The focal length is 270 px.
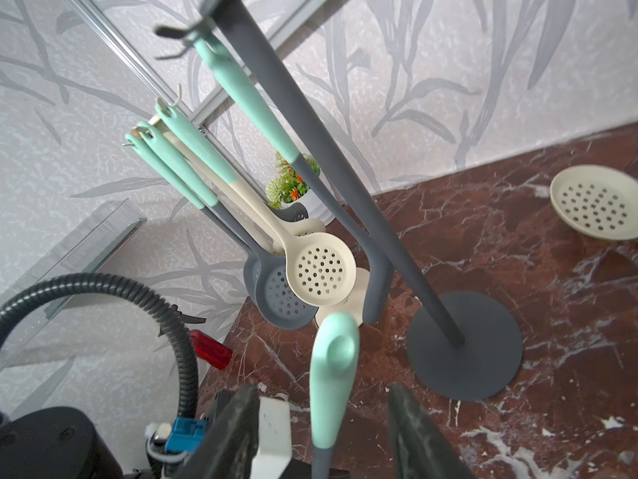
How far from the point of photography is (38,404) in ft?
1.707

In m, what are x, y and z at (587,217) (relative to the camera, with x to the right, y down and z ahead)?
(0.325, -0.025, 0.325)

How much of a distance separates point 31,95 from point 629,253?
1.027 meters

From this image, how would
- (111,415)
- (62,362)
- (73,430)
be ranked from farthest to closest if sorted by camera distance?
(111,415) → (62,362) → (73,430)

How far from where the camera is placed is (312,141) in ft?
0.636

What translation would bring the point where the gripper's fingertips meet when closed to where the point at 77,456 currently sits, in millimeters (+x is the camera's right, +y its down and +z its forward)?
(-126, 53, 44)

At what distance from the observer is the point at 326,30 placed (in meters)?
0.492

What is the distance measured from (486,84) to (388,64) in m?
0.171

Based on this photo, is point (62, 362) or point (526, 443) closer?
point (526, 443)

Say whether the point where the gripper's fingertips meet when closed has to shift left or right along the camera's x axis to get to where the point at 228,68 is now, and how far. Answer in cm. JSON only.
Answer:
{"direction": "left", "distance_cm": 6.1}

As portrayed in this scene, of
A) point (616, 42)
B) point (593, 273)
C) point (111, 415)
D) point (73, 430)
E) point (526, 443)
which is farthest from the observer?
point (111, 415)

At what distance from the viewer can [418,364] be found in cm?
36.5

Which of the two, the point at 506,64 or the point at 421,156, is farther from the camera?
the point at 421,156

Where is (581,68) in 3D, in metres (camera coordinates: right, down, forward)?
(0.392, -0.237, 0.401)

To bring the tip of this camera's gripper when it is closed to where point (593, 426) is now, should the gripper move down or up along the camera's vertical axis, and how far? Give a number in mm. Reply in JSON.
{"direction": "down", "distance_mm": 108}

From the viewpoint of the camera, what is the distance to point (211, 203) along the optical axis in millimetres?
346

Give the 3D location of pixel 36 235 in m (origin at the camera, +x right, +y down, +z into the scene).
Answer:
(-0.569, -0.007, 0.542)

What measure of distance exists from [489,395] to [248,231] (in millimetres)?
350

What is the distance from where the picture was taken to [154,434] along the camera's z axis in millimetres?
147

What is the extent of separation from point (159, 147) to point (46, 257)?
0.460 metres

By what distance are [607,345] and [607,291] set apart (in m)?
0.060

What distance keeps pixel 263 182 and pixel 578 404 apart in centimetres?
81.9

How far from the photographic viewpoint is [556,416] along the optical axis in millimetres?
260

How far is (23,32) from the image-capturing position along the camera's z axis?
56.3 cm

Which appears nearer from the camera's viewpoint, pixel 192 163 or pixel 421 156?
pixel 192 163

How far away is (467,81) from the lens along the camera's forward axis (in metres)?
0.469

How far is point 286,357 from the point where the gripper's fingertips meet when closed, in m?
0.472
